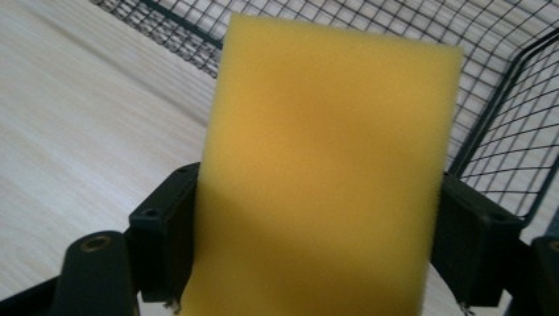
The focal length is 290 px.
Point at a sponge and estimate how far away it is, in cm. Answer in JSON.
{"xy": [330, 178], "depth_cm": 7.6}
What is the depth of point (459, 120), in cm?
21.4
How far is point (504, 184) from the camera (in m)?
0.203
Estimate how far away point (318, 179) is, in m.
0.076
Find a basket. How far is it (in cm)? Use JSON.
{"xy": [500, 86], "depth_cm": 21.6}
